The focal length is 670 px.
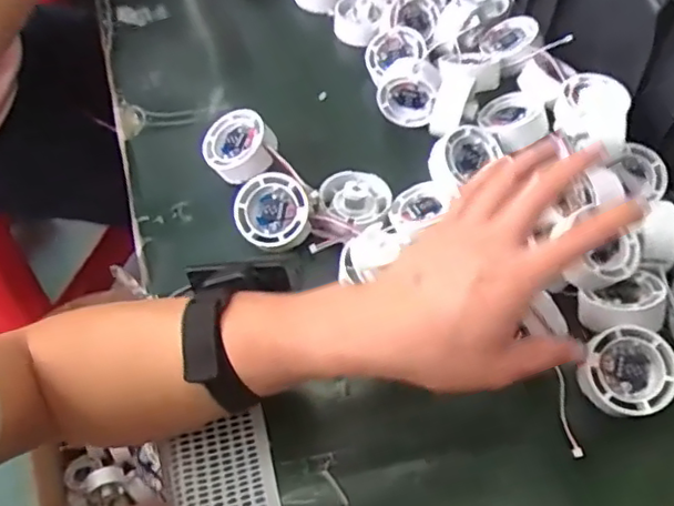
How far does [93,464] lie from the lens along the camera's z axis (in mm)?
996

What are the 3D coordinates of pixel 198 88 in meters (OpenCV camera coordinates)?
(-0.138, -0.165, 0.673)

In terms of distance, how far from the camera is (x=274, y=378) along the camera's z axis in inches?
14.63

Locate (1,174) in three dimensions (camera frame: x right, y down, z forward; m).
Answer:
(-0.428, -0.100, 0.857)

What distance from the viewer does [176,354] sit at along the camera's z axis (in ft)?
1.290

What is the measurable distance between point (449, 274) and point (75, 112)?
72.9 centimetres

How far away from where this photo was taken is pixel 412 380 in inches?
13.61

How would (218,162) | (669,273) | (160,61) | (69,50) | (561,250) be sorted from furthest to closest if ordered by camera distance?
1. (69,50)
2. (160,61)
3. (218,162)
4. (669,273)
5. (561,250)

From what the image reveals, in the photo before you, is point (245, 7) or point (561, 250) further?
point (245, 7)

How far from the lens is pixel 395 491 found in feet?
1.307

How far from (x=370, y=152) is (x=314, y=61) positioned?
11.8 cm

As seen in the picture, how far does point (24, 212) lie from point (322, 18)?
0.507 m

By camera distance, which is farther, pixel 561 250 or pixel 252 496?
pixel 252 496

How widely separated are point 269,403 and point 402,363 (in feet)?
0.364

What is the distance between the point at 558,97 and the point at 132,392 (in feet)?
1.302

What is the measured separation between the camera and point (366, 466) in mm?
408

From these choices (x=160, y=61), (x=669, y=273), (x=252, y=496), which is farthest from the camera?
(x=160, y=61)

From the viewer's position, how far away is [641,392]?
0.408 meters

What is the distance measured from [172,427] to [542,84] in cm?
40.1

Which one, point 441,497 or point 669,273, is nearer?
point 441,497

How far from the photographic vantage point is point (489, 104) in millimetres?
574

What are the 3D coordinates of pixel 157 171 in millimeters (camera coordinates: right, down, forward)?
(-146, -66, 547)

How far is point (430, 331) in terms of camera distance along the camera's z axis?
1.091ft
